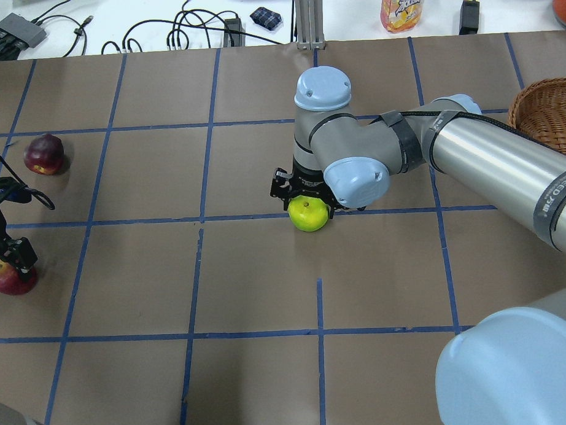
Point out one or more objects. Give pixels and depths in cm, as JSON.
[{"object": "black power adapter", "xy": [469, 10], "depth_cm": 117.4}, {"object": "orange juice bottle", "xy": [397, 16], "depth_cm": 114.6}, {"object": "aluminium frame post", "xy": [309, 23], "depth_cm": 99.6}]
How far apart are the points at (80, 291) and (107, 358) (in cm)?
14.7
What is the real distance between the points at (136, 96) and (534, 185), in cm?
94.3
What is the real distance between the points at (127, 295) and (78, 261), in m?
0.135
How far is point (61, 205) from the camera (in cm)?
92.6
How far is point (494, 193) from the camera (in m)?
0.434
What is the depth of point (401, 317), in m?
0.789
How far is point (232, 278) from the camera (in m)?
0.837
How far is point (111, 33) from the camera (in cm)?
123.6
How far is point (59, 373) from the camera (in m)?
0.777
